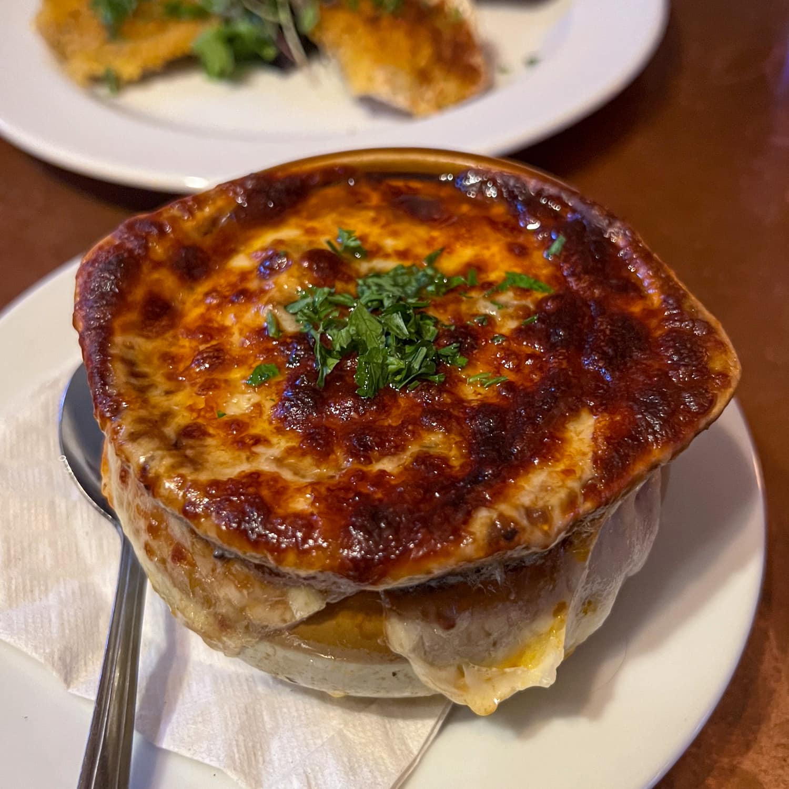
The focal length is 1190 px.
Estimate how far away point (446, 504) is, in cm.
20.8
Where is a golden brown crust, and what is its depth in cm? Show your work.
Pixel: (392, 446)
Opposite edges: (84, 356), (738, 375)
Size in pixels = sqrt((738 - 84)**2 + (375 - 356)**2) = 654 px
Physical size ~ 12.6 cm
Distance from the camera = focal length * physical size / size in pixels = 1190 * 12.6 / 654 = 22.9 cm
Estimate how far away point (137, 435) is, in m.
0.219
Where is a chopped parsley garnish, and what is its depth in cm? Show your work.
Pixel: (381, 327)
Opposite edges: (302, 326), (458, 343)
Size in pixels = sqrt((458 - 302)**2 + (343 - 326)**2) = 157 px
Physical size ~ 3.1 cm
Distance from the camera = focal length * physical size / size in pixels = 1190 * 3.1 / 157 = 23.5 cm
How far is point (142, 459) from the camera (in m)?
0.215
